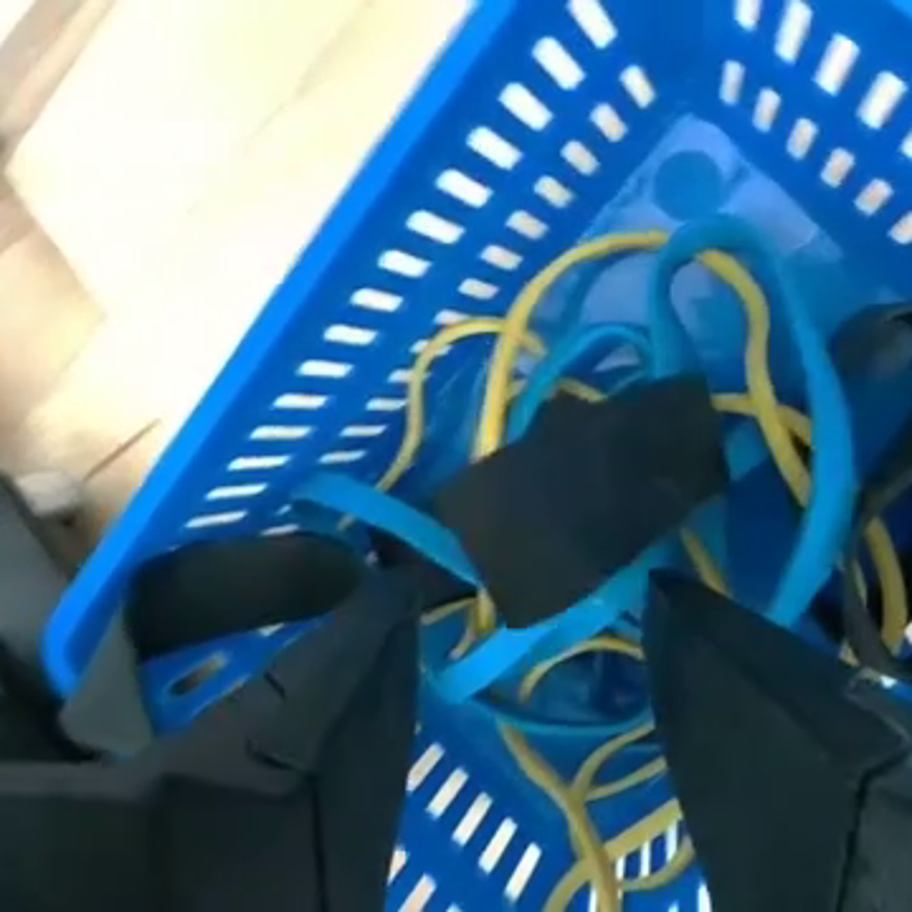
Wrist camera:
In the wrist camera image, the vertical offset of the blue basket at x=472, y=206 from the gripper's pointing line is 5.0 cm up.
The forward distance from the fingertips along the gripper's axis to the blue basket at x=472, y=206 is 3.3 cm.
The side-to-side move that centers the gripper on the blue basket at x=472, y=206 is 0.7 cm to the left.
